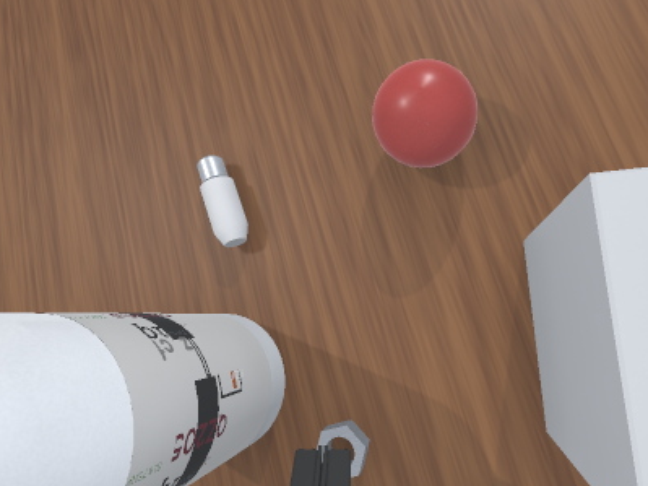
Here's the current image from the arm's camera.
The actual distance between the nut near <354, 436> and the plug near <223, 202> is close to 11.7 cm.
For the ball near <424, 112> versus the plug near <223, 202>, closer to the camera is the ball.
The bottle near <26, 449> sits 8.6 cm from the camera.
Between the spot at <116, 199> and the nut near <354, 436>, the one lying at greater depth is the spot at <116, 199>.
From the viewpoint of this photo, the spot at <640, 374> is 8.1 cm away.
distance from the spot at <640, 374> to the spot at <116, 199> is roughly 24.0 cm
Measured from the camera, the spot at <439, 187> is 19.1 cm away.
